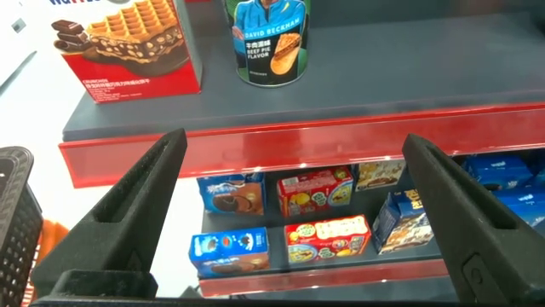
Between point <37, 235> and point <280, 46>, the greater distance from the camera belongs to point <37, 235>.
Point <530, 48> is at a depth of 27.2 centimetres.
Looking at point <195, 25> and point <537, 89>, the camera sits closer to point <537, 89>.
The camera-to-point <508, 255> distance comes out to 6.9 centimetres.
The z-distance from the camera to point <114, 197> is 8.5 centimetres.
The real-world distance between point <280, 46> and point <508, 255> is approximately 19.2 centimetres.
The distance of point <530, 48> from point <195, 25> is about 34.7 centimetres.
